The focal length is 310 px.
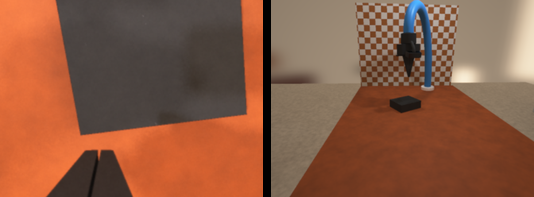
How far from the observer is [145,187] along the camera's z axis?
284 millimetres

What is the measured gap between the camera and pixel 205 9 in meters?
0.197

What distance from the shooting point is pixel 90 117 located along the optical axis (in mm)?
222

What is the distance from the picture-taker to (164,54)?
207 millimetres

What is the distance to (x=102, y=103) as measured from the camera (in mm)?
218

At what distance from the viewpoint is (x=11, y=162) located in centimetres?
27.7

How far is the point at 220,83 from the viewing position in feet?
0.699
